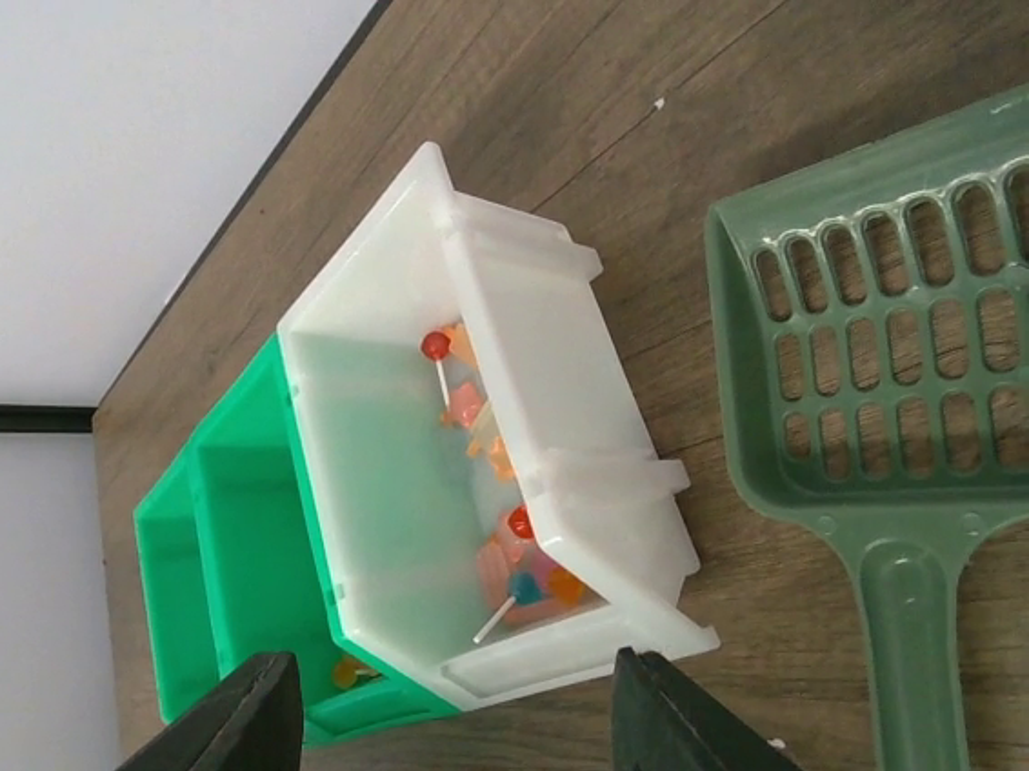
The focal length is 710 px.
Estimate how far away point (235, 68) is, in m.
0.449
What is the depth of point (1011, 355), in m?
0.180
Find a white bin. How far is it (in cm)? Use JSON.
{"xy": [424, 526], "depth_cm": 30.8}
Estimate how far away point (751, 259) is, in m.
0.222
